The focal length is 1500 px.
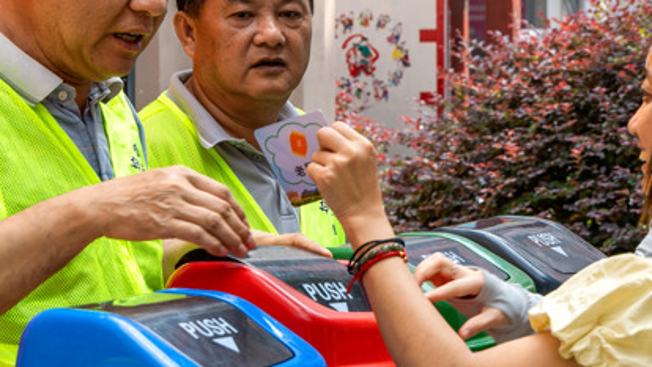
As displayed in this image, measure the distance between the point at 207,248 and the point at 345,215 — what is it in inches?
9.4

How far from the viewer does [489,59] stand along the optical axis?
5993 mm

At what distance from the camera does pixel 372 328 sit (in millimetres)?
2217

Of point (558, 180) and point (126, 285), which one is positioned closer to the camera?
point (126, 285)

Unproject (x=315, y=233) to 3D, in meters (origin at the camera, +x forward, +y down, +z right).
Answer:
(3.25, 0.11, -0.02)

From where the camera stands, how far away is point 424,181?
5745 millimetres

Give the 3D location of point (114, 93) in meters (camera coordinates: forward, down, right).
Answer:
(2.60, -0.15, -0.36)

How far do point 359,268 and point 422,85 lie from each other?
7.24 meters

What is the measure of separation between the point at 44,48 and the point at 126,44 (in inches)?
5.0

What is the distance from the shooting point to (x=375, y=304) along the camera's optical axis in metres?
1.92

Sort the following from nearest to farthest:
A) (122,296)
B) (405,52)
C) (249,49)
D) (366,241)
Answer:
(366,241) < (122,296) < (249,49) < (405,52)

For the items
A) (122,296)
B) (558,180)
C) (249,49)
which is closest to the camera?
(122,296)

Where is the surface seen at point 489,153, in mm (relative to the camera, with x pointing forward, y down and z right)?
(5526, -111, 602)

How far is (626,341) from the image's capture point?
5.86 ft

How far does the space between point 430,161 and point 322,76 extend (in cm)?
103

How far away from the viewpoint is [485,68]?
19.6ft

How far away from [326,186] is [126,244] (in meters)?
0.57

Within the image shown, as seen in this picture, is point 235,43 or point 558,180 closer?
point 235,43

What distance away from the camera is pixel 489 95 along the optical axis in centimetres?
565

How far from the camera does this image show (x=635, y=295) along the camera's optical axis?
5.92 feet

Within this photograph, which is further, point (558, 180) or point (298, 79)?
point (558, 180)

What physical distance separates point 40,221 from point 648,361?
0.83 m

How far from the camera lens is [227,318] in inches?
77.2
